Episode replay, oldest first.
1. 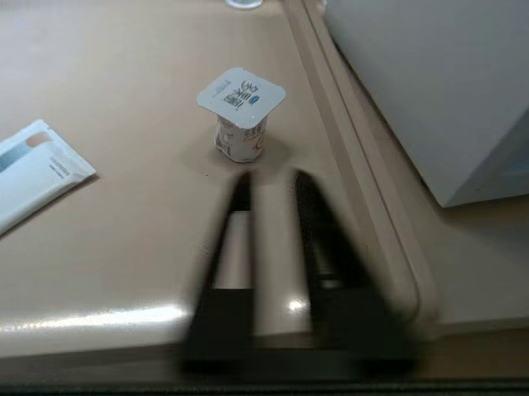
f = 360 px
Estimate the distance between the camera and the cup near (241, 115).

11.8 inches

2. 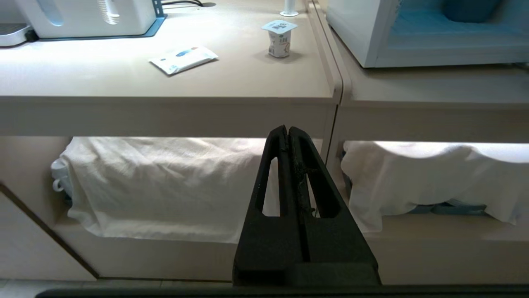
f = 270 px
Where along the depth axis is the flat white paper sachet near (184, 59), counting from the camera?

23.2 inches

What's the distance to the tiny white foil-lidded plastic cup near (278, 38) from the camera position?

22.4 inches

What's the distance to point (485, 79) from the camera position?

20.5 inches

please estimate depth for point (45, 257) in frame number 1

10.6 inches

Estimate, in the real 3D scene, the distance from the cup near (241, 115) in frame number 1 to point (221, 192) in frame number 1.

2.8 inches

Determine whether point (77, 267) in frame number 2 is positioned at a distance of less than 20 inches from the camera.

No

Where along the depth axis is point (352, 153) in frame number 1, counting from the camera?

13.0 inches

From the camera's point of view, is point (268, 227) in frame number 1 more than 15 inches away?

No

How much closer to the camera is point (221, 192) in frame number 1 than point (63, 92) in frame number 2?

7.1 inches

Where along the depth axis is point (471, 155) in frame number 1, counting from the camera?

10.8 inches

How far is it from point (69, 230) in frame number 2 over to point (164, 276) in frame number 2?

15.8 inches

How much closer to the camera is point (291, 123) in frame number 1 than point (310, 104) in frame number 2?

4.0 inches

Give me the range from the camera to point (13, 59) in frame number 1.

16.4 inches

